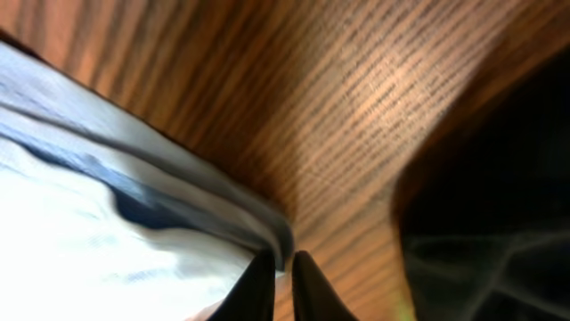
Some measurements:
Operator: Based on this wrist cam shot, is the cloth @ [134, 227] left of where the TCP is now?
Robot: Yes.
